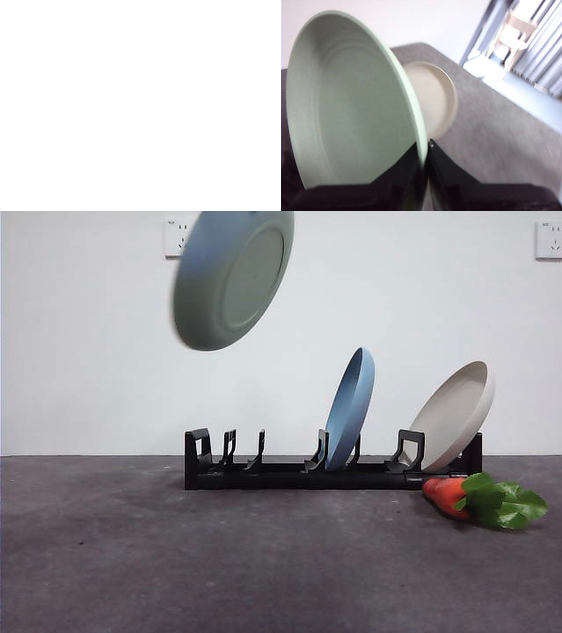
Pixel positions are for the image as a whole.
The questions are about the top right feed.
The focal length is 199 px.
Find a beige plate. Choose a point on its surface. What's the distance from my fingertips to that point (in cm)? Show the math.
Where the fingertips would meet: at (424, 146), depth ≈ 13.3 cm
Beige plate: at (432, 101), depth ≈ 49.7 cm
Forward = object depth - fingertip depth = 49.7 - 13.3 = 36.4 cm
Right of the fingertips ≈ 2.0 cm
Down from the fingertips ≈ -3.8 cm
Straight-line distance = √(forward² + right² + down²) = √(36.4² + 2.0² + (-3.8)²) = 36.7 cm
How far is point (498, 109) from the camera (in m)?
0.772
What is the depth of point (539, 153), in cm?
65.1
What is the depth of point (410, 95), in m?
0.107
